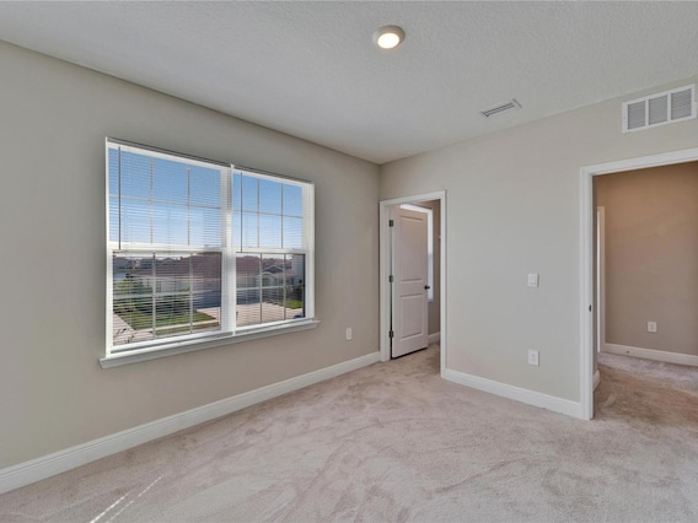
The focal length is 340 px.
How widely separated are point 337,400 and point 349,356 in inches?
35.6

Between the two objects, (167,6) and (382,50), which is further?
(382,50)

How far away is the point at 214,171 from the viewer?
2.86 meters

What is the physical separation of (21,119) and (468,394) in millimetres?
3943

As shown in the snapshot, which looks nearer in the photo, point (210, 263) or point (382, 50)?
point (382, 50)

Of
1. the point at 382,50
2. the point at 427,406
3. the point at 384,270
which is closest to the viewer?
the point at 382,50

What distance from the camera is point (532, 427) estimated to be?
2.62 metres

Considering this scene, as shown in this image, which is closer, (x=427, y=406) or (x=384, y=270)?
(x=427, y=406)

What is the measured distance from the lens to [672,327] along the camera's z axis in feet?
13.6

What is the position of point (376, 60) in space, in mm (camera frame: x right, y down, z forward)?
(175, -1265, 2152)

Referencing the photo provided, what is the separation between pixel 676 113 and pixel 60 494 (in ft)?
15.0

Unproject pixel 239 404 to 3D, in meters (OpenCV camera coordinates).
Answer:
(-0.95, 1.24, 2.98)

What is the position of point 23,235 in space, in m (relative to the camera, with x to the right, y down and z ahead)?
(-1.91, -0.16, 2.04)

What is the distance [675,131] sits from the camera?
2386 mm

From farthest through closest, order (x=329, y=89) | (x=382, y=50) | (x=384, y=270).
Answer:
(x=384, y=270) → (x=329, y=89) → (x=382, y=50)

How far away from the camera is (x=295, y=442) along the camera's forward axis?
2.43 metres

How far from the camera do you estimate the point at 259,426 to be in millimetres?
2678

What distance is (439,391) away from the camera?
339 cm

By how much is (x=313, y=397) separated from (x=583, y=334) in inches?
94.6

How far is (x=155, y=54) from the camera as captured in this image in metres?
2.10

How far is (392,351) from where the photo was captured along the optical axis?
446cm

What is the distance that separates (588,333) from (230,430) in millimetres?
2949

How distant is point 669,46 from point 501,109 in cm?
104
